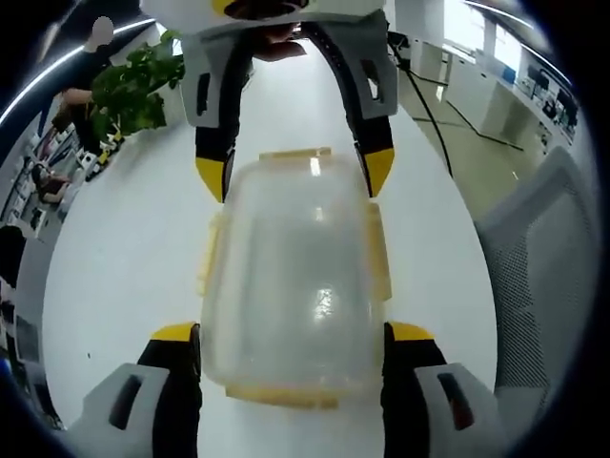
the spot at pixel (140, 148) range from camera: 42.1 cm
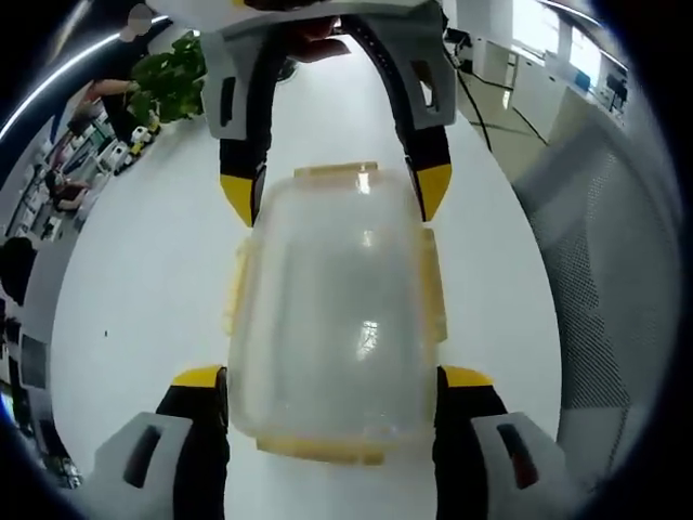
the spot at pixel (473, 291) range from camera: 17.0 cm
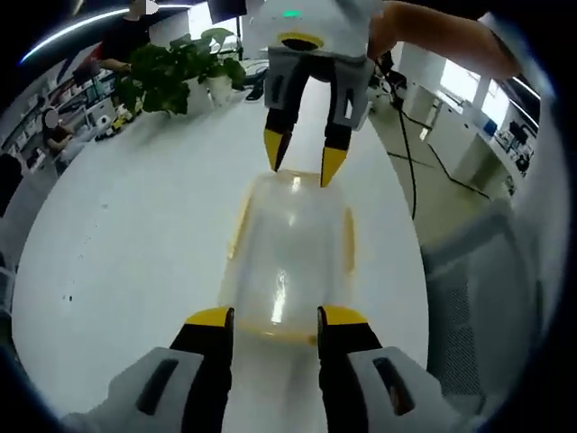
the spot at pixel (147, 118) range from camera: 52.2 cm
